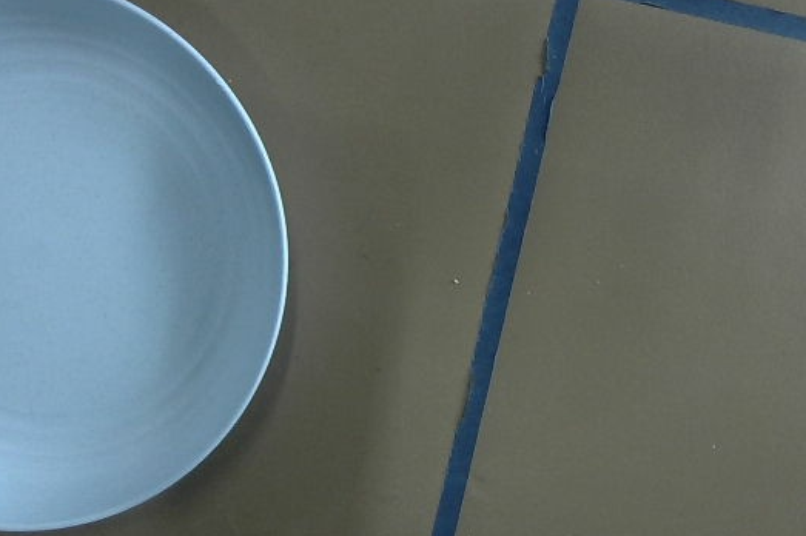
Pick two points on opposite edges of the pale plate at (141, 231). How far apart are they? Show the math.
True size ≈ 20.1 cm
Edge pixels: (141, 11), (141, 501)
Apparent size = 501 - 11 = 490 px
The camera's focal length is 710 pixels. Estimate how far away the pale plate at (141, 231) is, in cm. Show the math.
Distance from the camera = focal length * true size / apparent size = 710 * 20.1 / 490 = 29.1 cm
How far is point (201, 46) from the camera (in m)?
0.31
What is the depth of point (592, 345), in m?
0.32
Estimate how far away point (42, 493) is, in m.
0.30
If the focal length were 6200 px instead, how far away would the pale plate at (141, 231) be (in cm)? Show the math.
Distance from the camera = focal length * true size / apparent size = 6200 * 20.1 / 490 = 254.3 cm
